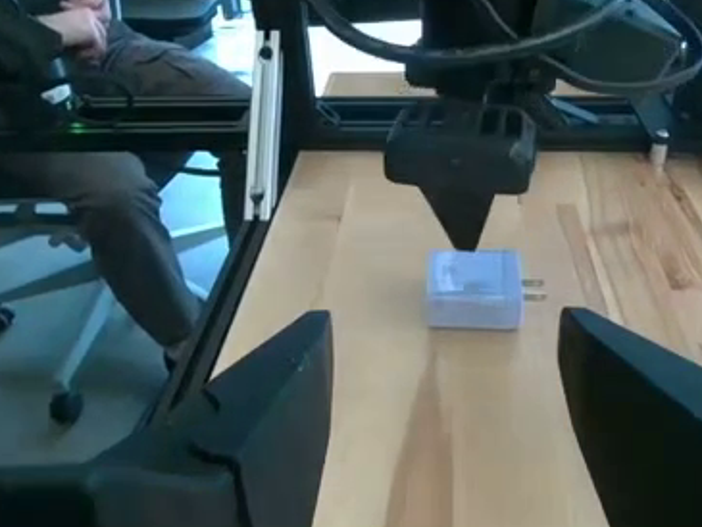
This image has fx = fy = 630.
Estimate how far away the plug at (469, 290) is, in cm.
36.0
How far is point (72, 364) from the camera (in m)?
1.405
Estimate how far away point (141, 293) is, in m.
1.145
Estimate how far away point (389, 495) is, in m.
0.283
